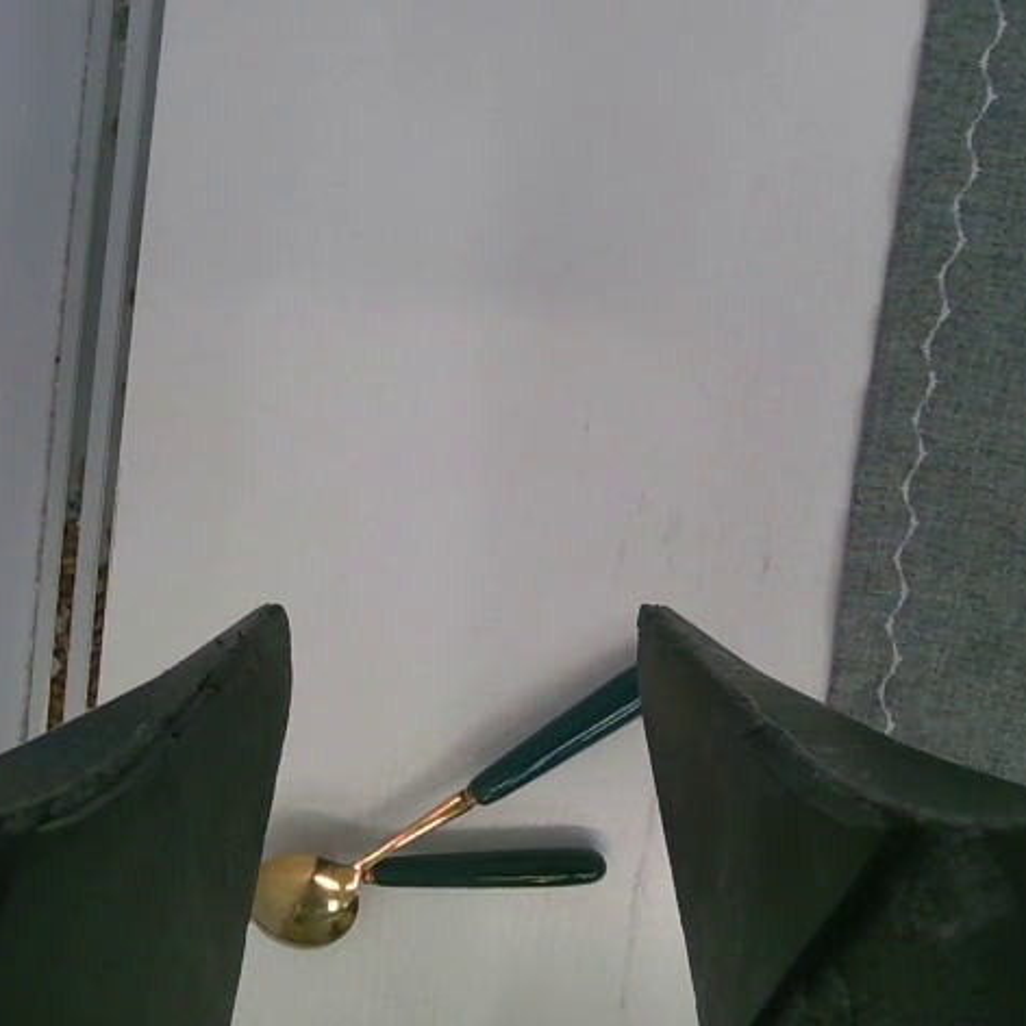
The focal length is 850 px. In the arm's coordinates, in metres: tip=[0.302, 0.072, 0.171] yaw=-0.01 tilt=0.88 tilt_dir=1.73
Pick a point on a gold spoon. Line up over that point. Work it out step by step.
Gold spoon: at (305, 892)
Where the gripper would land: (554, 567)
Offset right in the picture ~ -0.094 m
Offset up in the picture ~ -0.123 m
Picture right, in the arm's axes = (cos(yaw), sin(yaw)) = (cos(-0.01), sin(-0.01)) = (1.000, -0.010)
Picture up, in the arm's axes = (-sin(yaw), cos(yaw)) = (0.010, 1.000)
Move = offset right * picture right + offset up * picture up = -0.094 * (1.000, -0.010) + (-0.123) * (0.010, 1.000) = (-0.095, -0.122) m
New position = tip + move = (0.302, 0.072) + (-0.095, -0.122) = (0.207, -0.050) m
Distance to move = sqrt((-0.095)**2 + (-0.122)**2) = 0.155 m
Lined up before moving (within 0.02 m)? 0.155 >= 0.02, so no
